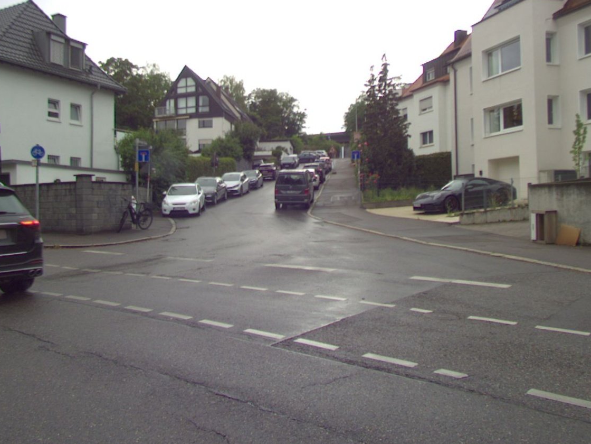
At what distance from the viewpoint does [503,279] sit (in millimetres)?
8442

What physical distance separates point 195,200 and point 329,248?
1261 cm

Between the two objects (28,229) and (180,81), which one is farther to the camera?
(180,81)

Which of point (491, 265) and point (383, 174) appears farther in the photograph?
point (383, 174)

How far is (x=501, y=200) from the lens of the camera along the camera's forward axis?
72.8 ft

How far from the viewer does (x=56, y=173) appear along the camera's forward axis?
75.0 ft

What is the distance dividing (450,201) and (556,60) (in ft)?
33.9

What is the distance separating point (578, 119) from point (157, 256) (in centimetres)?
2115

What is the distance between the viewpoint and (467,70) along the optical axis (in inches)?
1259

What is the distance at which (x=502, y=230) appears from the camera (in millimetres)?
16466

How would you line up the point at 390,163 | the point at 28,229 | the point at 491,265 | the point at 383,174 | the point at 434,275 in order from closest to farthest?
1. the point at 28,229
2. the point at 434,275
3. the point at 491,265
4. the point at 383,174
5. the point at 390,163

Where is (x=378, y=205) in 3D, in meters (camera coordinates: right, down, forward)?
(4.14, -0.83, 26.98)

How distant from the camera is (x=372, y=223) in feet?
65.8

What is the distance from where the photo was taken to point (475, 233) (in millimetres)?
16268

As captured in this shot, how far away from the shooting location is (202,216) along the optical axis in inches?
987

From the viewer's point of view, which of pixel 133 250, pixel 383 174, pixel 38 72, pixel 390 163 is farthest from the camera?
pixel 390 163

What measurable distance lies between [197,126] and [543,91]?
49279mm

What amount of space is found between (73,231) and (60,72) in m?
23.3

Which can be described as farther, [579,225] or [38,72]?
[38,72]

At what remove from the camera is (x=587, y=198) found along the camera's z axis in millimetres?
12872

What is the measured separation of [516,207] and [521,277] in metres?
13.4

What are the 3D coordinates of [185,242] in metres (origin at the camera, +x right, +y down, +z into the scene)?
(-3.36, 0.59, 15.89)

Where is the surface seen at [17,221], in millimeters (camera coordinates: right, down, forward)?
(-3489, -9, 6408)
